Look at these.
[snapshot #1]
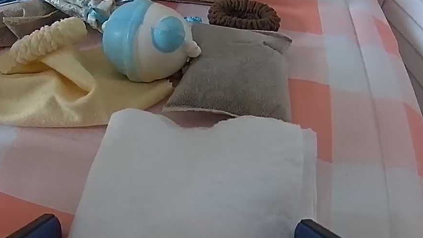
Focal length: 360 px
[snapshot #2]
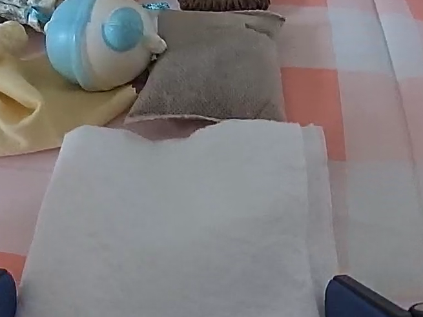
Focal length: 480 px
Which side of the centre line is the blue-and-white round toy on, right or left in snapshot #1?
left
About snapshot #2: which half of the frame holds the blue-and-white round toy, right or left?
left
